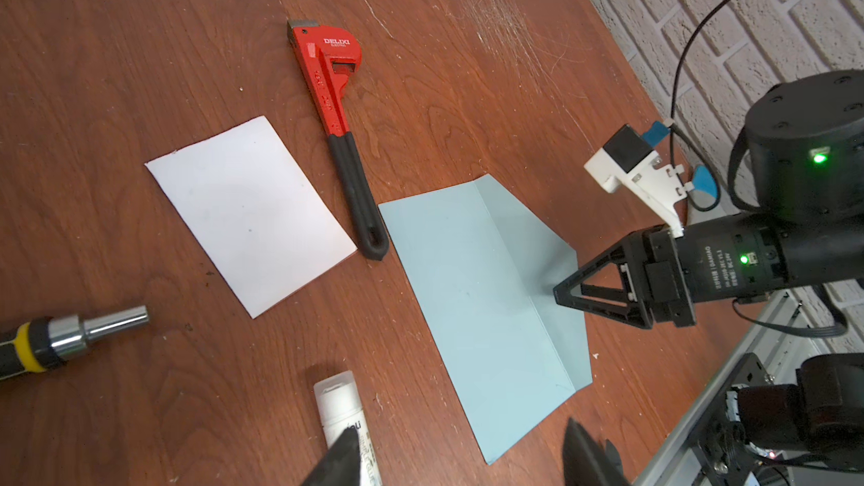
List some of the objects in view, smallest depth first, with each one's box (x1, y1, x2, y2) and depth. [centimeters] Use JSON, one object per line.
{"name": "white square paper", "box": [145, 116, 356, 317], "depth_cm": 25.7}
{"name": "red pipe wrench", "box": [288, 20, 389, 260], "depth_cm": 32.0}

